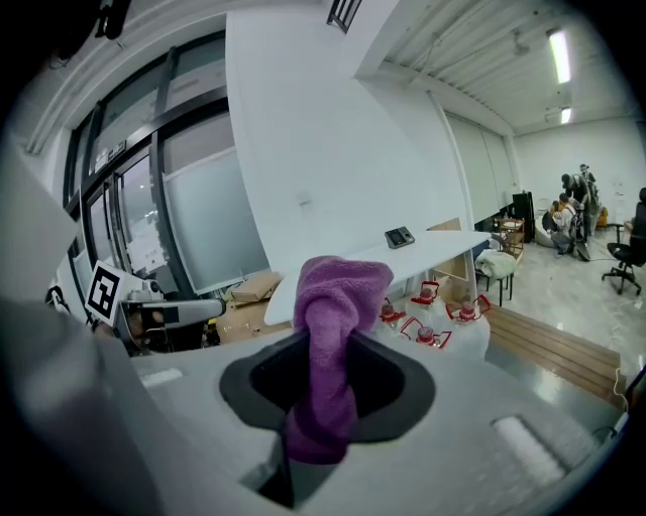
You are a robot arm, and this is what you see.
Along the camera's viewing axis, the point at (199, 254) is 50.3 inches out.
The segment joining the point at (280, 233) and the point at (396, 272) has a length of 32.2 inches.
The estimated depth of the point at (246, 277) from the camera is 54.0 inches.
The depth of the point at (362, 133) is 43.5 inches.
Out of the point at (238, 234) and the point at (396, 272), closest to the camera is the point at (396, 272).
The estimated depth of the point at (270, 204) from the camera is 40.7 inches.
